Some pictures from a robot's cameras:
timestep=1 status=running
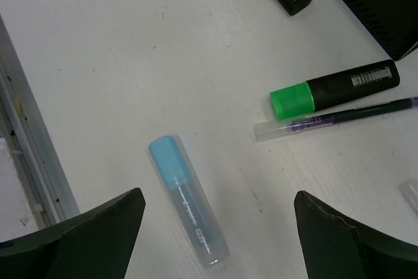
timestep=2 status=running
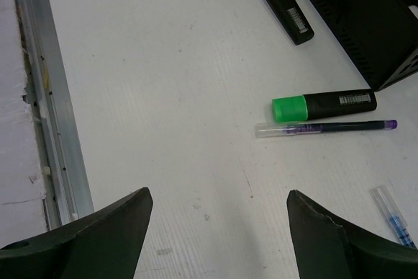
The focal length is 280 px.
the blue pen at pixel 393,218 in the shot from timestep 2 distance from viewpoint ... 10.4 in
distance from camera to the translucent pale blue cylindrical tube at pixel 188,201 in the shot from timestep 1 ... 10.0 in
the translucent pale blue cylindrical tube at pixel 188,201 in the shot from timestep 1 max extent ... 4.8 in
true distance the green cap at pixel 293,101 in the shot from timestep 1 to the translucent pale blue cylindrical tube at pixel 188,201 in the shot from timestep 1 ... 4.9 in
